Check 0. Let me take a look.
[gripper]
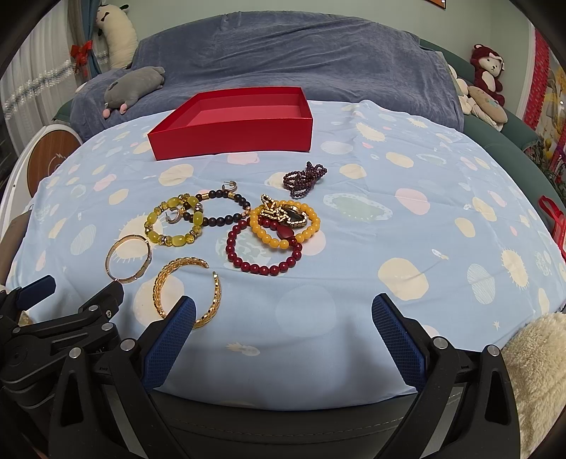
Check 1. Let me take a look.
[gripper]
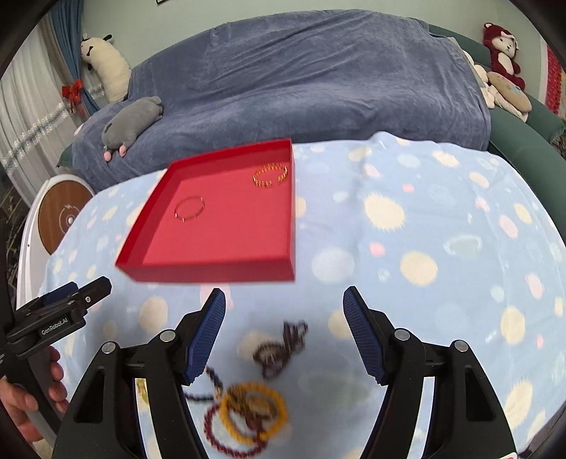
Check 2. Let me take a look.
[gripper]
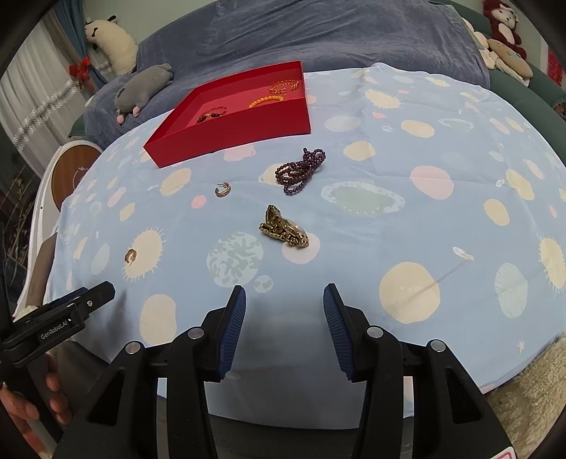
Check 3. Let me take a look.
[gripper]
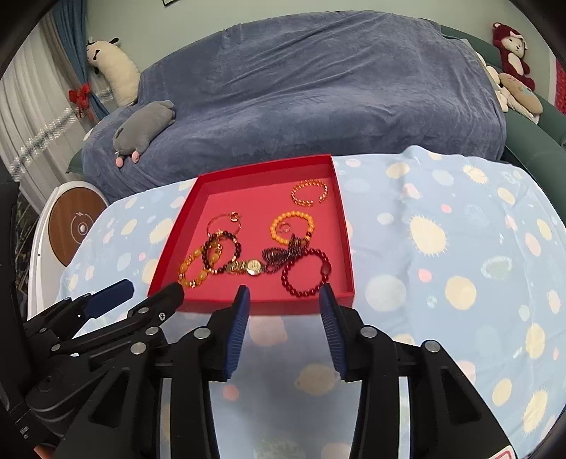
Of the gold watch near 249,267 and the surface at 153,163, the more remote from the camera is the surface at 153,163.
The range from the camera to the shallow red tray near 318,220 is 31.3 cm.
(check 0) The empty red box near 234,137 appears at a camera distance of 27.0 cm.
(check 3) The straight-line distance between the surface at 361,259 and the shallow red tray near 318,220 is 8.7 cm.
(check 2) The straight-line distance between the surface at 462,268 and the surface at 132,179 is 46.3 cm.
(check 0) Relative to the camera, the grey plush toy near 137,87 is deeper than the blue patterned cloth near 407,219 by 58.6 cm.
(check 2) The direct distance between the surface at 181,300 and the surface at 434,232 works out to 21.6 cm.
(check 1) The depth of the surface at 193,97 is 103.2 cm.
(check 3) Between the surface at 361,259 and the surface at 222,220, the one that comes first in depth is the surface at 361,259.
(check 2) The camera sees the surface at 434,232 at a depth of 14.7 cm.
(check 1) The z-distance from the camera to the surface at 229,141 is 80.2 cm.
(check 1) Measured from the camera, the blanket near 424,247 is 23.1 cm away.
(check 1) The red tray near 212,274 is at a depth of 22.8 cm.
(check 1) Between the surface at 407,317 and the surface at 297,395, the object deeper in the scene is the surface at 407,317.
